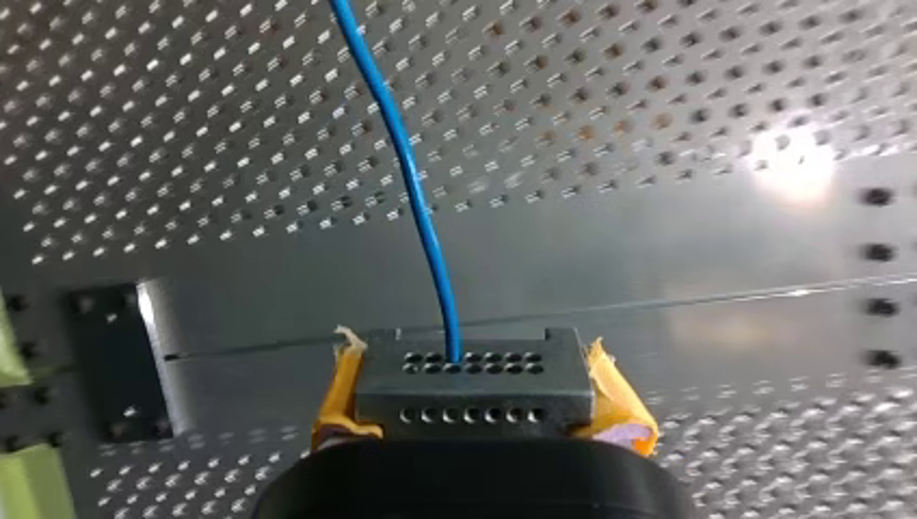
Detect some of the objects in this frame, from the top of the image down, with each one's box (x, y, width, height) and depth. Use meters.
black metal plate: [65, 283, 108, 158], 0.395 m
green plastic part: [0, 305, 32, 82], 0.408 m
green plastic part: [0, 445, 76, 74], 0.423 m

